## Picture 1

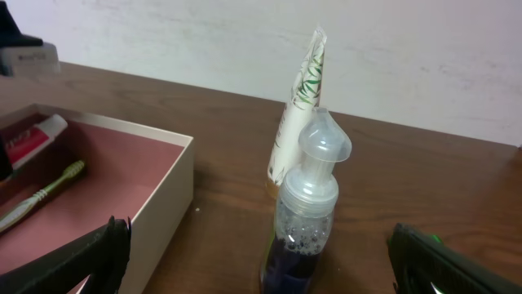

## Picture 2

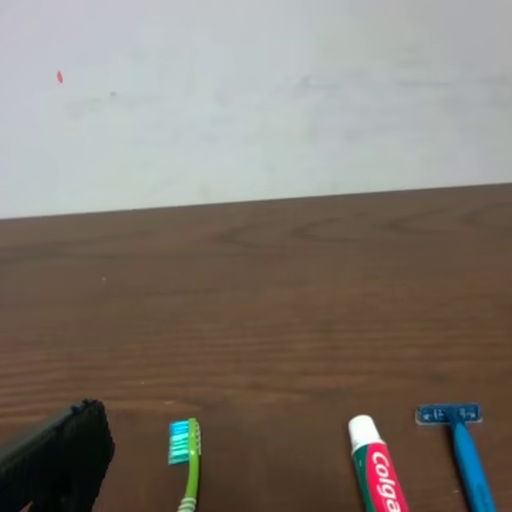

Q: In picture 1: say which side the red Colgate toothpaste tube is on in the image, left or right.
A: Left
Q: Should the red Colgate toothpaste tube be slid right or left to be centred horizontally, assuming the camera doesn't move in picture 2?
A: Left
